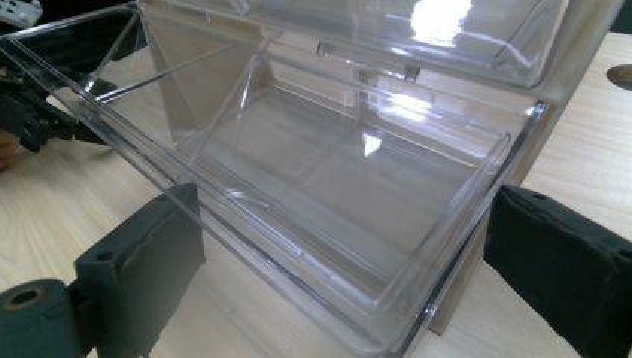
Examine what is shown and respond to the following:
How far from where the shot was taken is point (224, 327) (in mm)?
190

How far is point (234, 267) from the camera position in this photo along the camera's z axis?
21.6 centimetres

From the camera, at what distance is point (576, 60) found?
0.309 ft

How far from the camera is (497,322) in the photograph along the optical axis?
0.173 metres

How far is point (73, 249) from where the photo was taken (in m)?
0.243

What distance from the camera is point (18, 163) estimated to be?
327 millimetres

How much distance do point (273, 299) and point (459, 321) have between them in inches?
4.21

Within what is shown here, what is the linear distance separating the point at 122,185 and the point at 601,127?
40.3 cm

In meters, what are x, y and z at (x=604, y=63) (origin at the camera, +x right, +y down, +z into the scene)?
(0.284, -0.113, 0.316)

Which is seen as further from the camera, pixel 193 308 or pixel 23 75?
pixel 23 75

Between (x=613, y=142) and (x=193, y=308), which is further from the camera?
(x=613, y=142)

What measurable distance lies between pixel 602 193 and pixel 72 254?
0.381 metres

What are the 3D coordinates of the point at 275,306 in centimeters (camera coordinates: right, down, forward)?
(-2.4, 7.7, 19.5)

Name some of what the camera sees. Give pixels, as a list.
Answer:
- open drawer [336,170]

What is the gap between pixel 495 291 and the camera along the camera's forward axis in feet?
0.604

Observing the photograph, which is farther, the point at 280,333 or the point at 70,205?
the point at 70,205

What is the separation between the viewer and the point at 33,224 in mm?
267

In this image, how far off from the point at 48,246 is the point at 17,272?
2.3 centimetres
